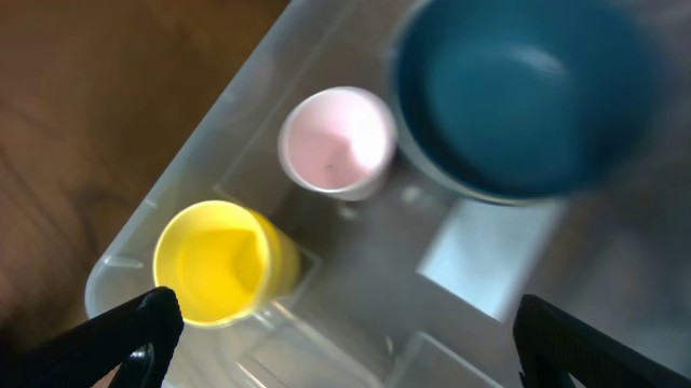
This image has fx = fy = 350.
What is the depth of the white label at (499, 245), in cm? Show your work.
Actual size ≈ 7.9 cm
Endpoints: (447, 218), (533, 263)
Apparent size = sqrt((533 - 447)^2 + (263 - 218)^2) = 97 px
Distance = focal length * actual size / apparent size = 350 * 7.9 / 97 = 28.5 cm
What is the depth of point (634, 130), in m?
0.214
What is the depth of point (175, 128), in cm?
38.2
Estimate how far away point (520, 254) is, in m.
0.293
